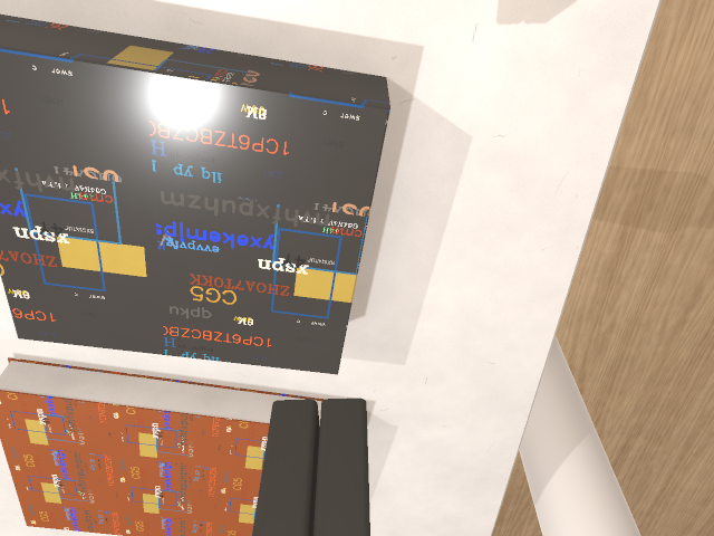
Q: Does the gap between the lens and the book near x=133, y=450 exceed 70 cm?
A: No.
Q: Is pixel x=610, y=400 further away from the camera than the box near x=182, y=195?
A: Yes.
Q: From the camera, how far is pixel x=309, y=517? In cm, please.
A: The distance from the camera to pixel x=309, y=517 is 9.2 cm.
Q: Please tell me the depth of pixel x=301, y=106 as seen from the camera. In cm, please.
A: The z-distance from the camera to pixel x=301, y=106 is 21.8 cm.
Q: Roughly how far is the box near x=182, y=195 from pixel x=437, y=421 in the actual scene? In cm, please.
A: Between the box near x=182, y=195 and pixel x=437, y=421, the distance is 25.3 cm.
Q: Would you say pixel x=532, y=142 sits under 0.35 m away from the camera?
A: Yes.
